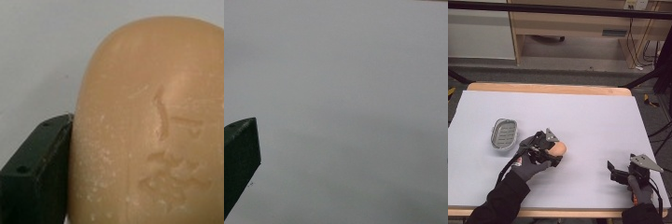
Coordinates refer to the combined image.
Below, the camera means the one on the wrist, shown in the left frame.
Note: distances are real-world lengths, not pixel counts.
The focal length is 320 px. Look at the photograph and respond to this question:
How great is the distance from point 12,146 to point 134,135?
0.10 metres

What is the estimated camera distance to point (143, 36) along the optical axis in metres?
0.09

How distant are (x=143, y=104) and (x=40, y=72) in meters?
0.10

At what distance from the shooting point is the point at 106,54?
0.299 ft

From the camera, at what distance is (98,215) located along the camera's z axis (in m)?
0.07

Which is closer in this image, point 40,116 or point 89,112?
point 89,112

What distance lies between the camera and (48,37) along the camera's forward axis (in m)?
0.18

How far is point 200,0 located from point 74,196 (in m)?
0.14

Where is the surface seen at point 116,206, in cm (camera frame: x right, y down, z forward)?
(0.1, 2.1, 7.2)

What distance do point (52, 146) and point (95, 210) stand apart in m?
0.02

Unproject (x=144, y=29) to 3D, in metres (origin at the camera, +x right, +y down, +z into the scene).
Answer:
(0.009, -0.023, 0.091)

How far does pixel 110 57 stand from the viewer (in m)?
0.09

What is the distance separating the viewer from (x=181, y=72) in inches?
3.15

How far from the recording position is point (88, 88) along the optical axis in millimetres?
88

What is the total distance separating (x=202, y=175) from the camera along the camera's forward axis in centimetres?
7.1

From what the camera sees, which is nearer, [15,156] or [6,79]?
[15,156]

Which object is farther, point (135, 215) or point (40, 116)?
point (40, 116)
